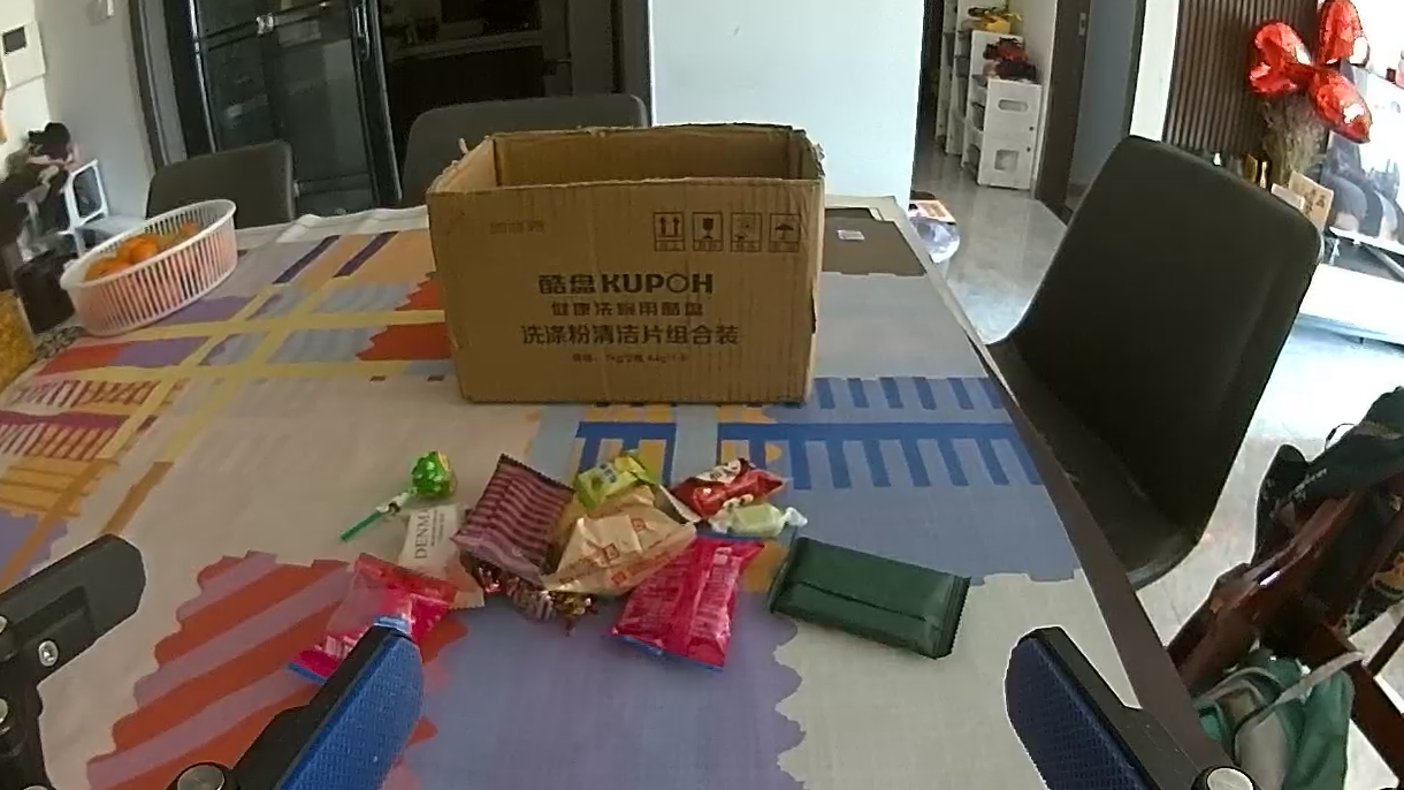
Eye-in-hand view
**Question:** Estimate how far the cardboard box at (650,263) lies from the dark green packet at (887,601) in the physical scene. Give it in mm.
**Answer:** 225 mm

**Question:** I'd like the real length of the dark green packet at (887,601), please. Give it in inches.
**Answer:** 3.4 in

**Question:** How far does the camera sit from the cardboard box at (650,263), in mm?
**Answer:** 398 mm

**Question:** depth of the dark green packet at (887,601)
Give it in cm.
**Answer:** 31.1 cm

